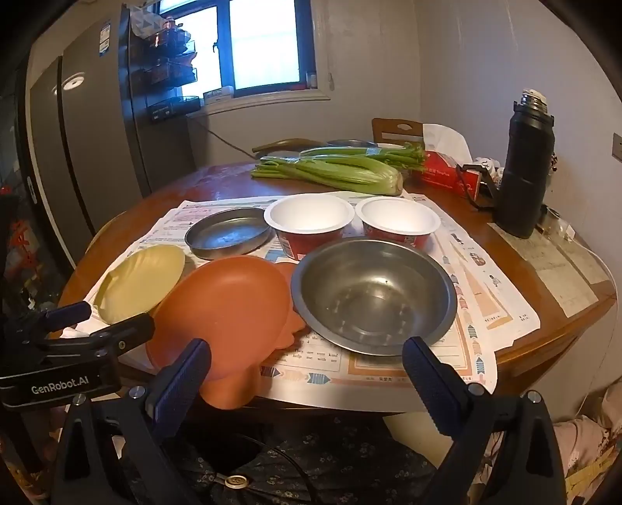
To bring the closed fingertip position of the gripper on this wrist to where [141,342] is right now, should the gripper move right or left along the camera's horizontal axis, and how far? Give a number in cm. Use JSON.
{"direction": "left", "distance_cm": 10.9}

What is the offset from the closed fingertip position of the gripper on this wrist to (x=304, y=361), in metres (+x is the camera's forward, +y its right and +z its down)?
(0.058, -0.005, 0.038)

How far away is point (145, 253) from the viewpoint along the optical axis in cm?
30.0

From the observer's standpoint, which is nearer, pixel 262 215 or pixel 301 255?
pixel 301 255

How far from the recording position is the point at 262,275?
0.25 meters

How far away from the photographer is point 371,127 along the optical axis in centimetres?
130.5

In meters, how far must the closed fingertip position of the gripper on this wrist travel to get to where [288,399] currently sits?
0.07

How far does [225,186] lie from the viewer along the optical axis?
1.877ft

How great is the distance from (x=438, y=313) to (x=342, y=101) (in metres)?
1.50

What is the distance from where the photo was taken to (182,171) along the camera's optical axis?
1.21 meters

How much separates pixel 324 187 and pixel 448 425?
1.664ft

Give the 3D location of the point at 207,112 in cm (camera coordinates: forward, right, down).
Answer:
(117.6, -64.3, -101.6)

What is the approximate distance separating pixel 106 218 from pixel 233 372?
128.0 cm

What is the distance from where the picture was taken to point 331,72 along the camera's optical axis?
1.07 metres

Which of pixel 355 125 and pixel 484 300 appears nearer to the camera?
pixel 484 300

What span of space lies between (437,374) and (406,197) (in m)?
0.45

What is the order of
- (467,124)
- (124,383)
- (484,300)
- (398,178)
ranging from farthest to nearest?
1. (467,124)
2. (398,178)
3. (484,300)
4. (124,383)

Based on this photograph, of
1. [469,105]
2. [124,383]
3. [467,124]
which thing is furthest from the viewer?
[467,124]

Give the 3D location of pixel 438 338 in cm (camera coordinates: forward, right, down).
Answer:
(14.8, 9.3, 4.8)

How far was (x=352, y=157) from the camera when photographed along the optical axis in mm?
468

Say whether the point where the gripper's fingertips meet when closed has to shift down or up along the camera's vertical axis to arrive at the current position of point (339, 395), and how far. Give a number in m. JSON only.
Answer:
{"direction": "down", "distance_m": 0.057}

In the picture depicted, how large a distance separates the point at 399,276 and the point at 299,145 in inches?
52.39

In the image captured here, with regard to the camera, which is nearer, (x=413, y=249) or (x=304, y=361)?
(x=304, y=361)

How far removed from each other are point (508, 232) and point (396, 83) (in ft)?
4.53

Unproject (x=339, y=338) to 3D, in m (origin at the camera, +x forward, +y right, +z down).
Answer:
(0.156, 0.021, 0.045)

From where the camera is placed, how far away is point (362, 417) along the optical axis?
156 mm

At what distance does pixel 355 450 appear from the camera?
0.726ft
